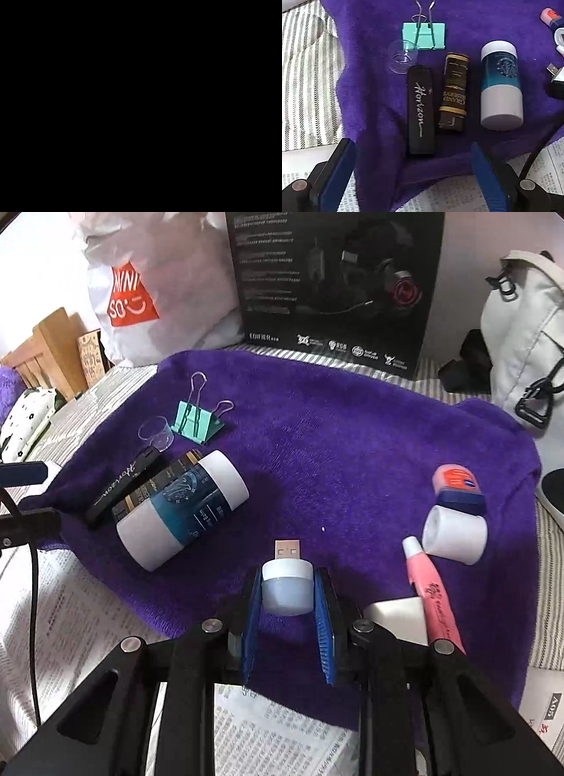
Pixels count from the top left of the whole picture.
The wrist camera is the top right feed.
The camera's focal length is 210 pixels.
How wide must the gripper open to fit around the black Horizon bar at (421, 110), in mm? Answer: Maybe 21 mm.
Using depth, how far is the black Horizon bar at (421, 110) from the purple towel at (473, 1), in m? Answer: About 0.168 m apart.
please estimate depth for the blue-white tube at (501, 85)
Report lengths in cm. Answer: Around 15.8 cm.
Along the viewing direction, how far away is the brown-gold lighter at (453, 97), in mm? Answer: The camera is 175 mm from the brown-gold lighter at (453, 97).
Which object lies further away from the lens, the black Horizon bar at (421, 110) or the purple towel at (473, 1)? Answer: The purple towel is the more distant one.
